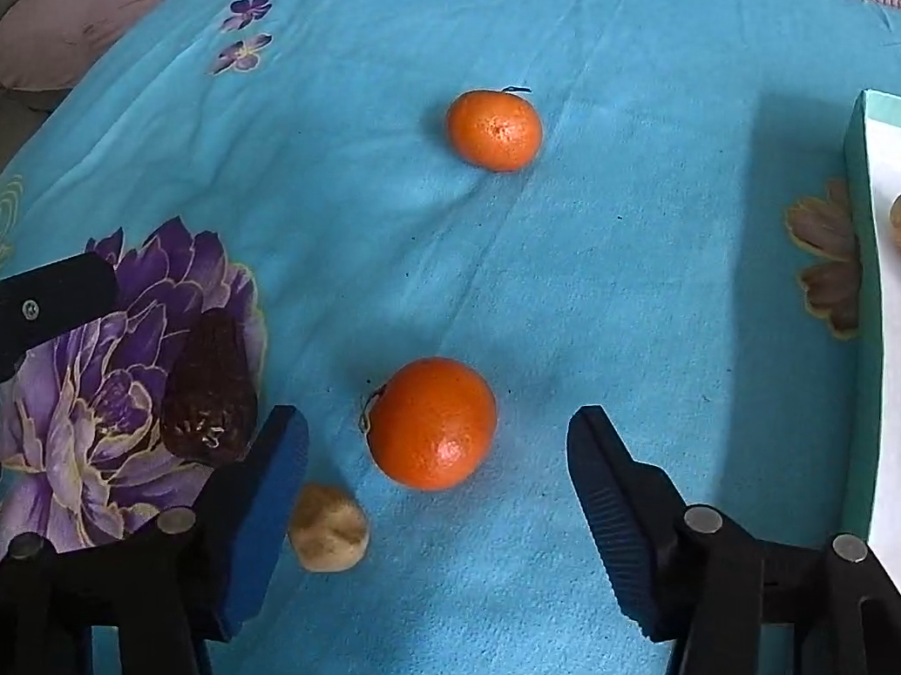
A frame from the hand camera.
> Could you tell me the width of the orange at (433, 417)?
Around 3.4 cm
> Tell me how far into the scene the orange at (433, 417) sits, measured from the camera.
Around 12.5 cm
